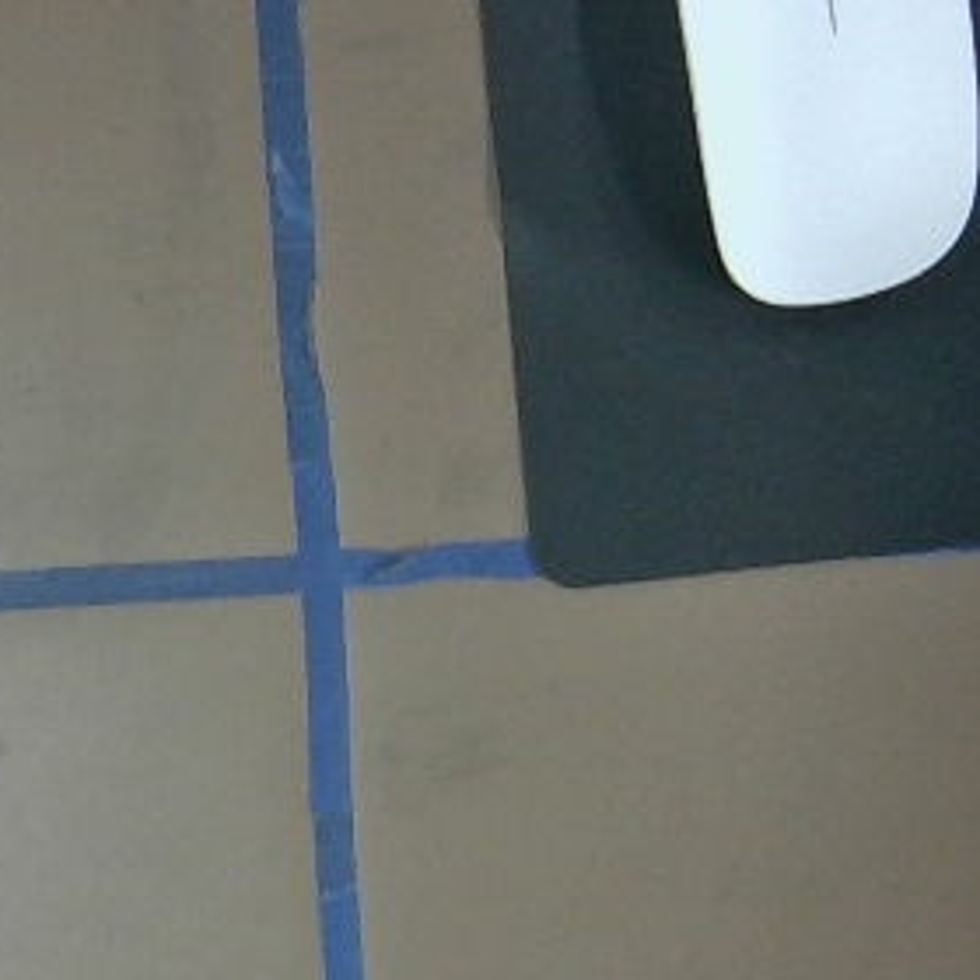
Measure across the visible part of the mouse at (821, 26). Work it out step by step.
Actual size: about 5.8 cm
Edges: (686, 47), (967, 4)
Apparent size = sqrt((967 - 686)^2 + (47 - 4)^2) = 284 px
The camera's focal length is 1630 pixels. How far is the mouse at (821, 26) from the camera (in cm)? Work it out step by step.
Depth = focal length * actual size / apparent size = 1630 * 5.8 / 284 = 33.3 cm
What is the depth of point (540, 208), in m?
0.37
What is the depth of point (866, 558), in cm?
38.7
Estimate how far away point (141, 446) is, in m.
0.38
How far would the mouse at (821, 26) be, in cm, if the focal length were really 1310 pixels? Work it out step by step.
Depth = focal length * actual size / apparent size = 1310 * 5.8 / 284 = 26.8 cm
